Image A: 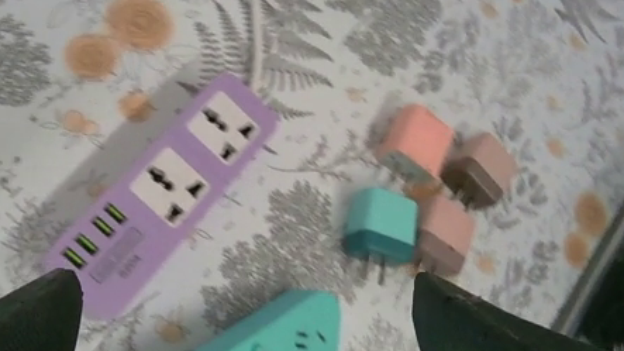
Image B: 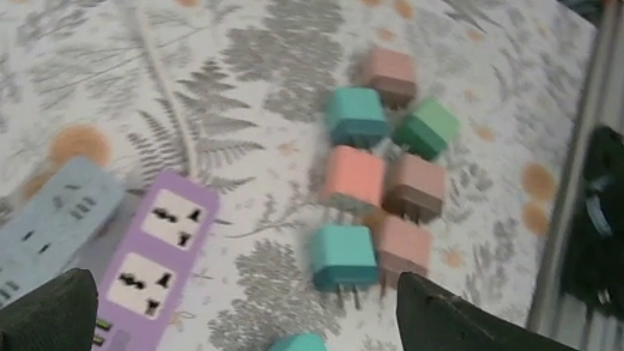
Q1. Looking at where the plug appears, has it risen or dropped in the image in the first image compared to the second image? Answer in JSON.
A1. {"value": "dropped"}

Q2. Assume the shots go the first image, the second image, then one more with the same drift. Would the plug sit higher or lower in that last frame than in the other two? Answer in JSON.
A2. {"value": "higher"}

